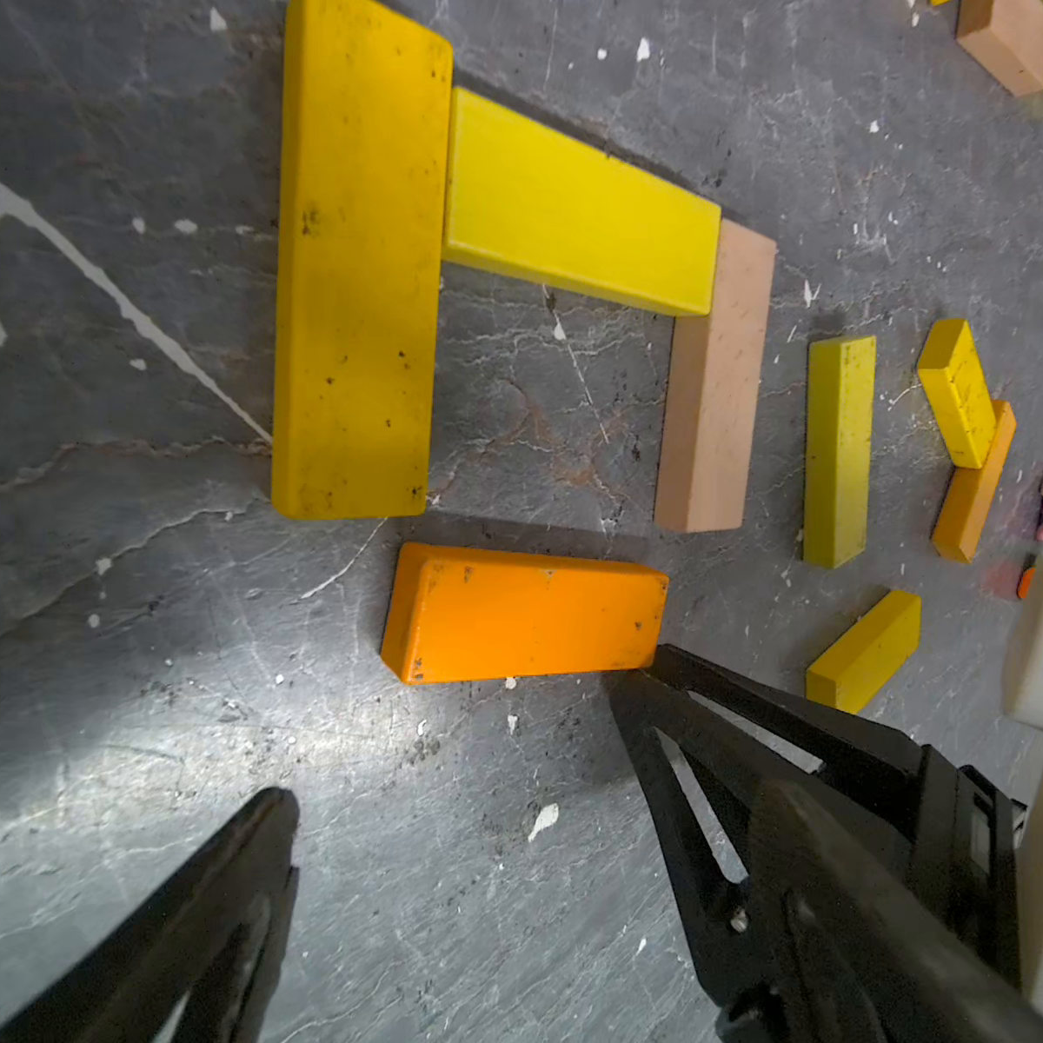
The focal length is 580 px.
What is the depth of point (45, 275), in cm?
9.5
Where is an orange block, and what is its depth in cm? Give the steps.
Position in the image: (491, 614)
Edge pixels: (519, 675), (530, 554)
Size in pixels = √((530 - 519)² + (675 - 554)²) = 121 px
Actual size ≈ 2.9 cm
Depth = focal length · actual size / size in pixels = 580 · 2.9 / 121 = 13.9 cm
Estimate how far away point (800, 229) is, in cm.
21.8
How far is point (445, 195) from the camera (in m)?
0.119
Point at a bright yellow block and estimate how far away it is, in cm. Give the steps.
Position in the image: (839, 360)
Edge pixels: (834, 567), (842, 339)
Size in pixels = √((842 - 834)² + (567 - 339)²) = 228 px
Actual size ≈ 8.7 cm
Depth = focal length · actual size / size in pixels = 580 · 8.7 / 228 = 22.1 cm
